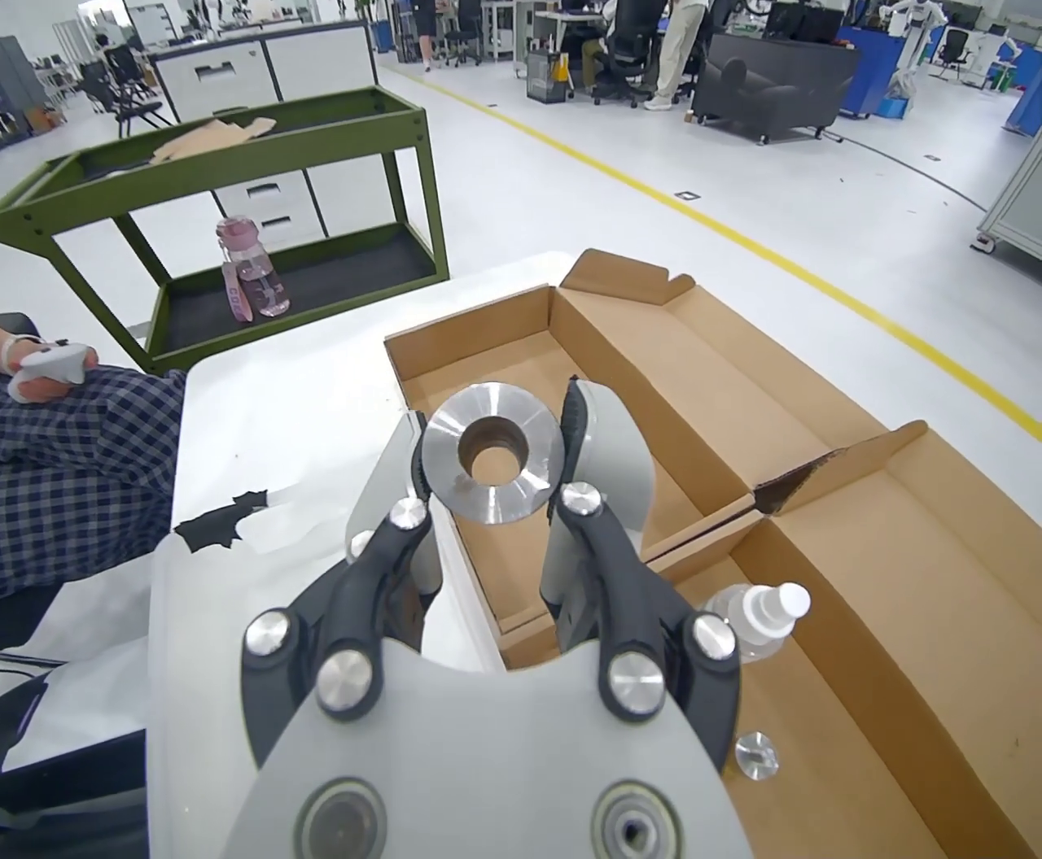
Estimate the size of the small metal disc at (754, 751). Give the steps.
Real size: about 2.4 cm
Endpoints: (748, 734), (765, 779)
Size in the image = sqrt((765 - 748)^2 + (779 - 734)^2) = 48 px
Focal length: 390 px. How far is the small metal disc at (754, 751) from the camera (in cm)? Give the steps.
Depth = focal length * real size / size in the image = 390 * 2.4 / 48 = 19.5 cm
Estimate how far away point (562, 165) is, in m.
2.673
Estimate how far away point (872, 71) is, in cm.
321.0
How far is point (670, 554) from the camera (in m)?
0.264
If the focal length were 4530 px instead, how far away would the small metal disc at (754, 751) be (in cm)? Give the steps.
Depth = focal length * real size / size in the image = 4530 * 2.4 / 48 = 226.5 cm
